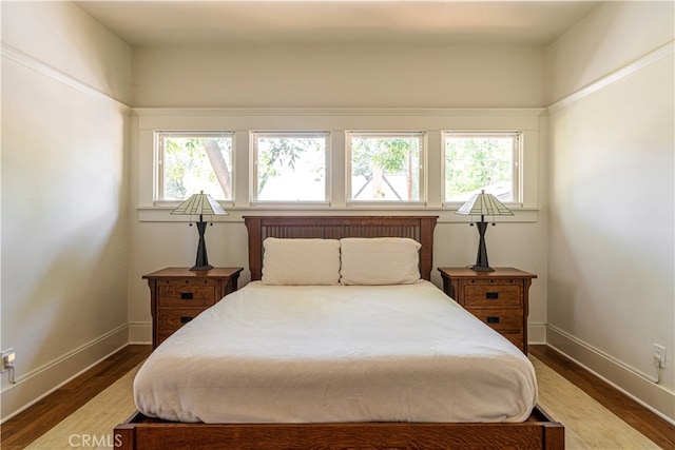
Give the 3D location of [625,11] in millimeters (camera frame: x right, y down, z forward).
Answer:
(2072, -1538, 2475)

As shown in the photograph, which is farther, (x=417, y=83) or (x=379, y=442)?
(x=417, y=83)

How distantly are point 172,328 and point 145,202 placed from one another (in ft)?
4.34

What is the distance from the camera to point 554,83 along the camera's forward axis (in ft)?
10.8

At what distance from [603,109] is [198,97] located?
11.6 ft

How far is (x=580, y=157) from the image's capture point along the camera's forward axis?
2920 mm

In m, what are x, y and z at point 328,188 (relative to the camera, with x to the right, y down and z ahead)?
(-0.09, -0.37, 3.41)

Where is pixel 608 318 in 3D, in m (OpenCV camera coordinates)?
(2.07, 0.72, 2.64)

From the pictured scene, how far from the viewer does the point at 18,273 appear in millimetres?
2246

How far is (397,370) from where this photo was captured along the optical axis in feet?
4.52

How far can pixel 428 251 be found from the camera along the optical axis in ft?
10.7

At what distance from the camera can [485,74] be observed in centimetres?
336

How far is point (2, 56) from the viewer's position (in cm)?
212

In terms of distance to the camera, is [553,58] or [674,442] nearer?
[674,442]

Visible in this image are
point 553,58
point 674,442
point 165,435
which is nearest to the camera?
point 165,435

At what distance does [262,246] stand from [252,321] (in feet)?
4.77

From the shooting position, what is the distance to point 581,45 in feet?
9.61

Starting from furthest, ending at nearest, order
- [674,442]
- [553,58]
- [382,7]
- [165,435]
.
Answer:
[553,58] > [382,7] > [674,442] > [165,435]

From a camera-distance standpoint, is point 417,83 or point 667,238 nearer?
point 667,238

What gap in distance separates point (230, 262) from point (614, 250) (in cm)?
324

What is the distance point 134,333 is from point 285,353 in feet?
8.82

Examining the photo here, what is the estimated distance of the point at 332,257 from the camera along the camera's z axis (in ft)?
9.57

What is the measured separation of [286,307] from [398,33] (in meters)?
2.58
